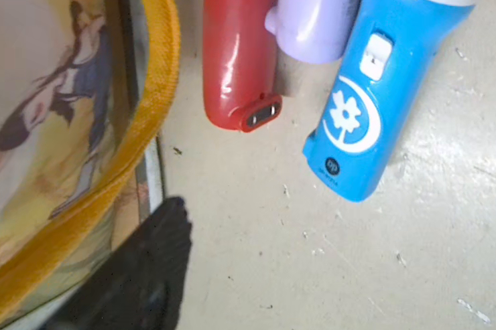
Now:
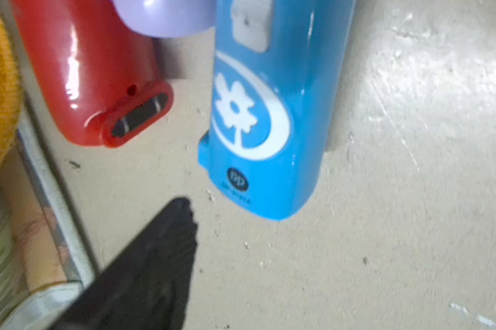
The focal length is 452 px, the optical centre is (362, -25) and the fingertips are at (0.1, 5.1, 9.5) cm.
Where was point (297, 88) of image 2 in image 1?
[390, 108]
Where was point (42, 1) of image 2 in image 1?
[227, 25]
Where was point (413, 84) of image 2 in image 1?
[456, 123]
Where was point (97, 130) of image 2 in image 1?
[238, 118]
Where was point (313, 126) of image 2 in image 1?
[391, 138]
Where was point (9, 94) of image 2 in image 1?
[170, 83]
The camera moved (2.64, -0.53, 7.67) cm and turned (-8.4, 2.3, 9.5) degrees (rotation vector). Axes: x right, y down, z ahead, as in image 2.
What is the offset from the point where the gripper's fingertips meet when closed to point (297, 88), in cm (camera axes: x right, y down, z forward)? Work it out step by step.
Same point in image 1: (390, 108)
Lens distortion: small
With the camera's turn undone = (390, 108) rotated by (8.4, -2.3, -9.5) degrees = (387, 34)
Parallax in x = 387 - 297 = 90 px
Pixels from centre = 387 - 362 = 25 px
Depth = (focal length * move right - pixels from centre * move ahead) / parallax = (452 * 2.64 - 25 * 7.67) / 90 = (1193.28 - 191.75) / 90 = 1001.53 / 90 = 11.1 cm
Right of the camera ≈ -1.6 cm
Down from the camera ≈ 2.6 cm
From the fingertips = (right, down, depth) - fingertips = (-1.6, 2.6, 11.1) - (0.1, 5.1, 9.5) = (-1.7, -2.5, 1.6) cm
Between the fingers? no
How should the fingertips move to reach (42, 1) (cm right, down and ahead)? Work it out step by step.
Same point in image 1: (227, 25)
Lens distortion: small
With the camera's turn undone = (227, 25) rotated by (8.4, -2.3, -9.5) degrees = (213, -18)
Parallax in x = 213 - 42 = 171 px
Pixels from centre = 213 - 362 = -149 px
Depth = (focal length * move right - pixels from centre * move ahead) / parallax = (452 * 2.64 - (-149) * 7.67) / 171 = (1193.28 - (-1142.83)) / 171 = 2336.11 / 171 = 13.7 cm
Right of the camera = (x - centre x) * depth / focal length = (42 - 362) * 13.7 / 452 = -9.7 cm
Down from the camera = (y - centre y) * depth / focal length = (1 - (-25)) * 13.7 / 452 = 0.8 cm
From the fingertips = (right, down, depth) - fingertips = (-9.7, 0.8, 13.7) - (0.1, 5.1, 9.5) = (-9.8, -4.3, 4.2) cm
Between the fingers? no
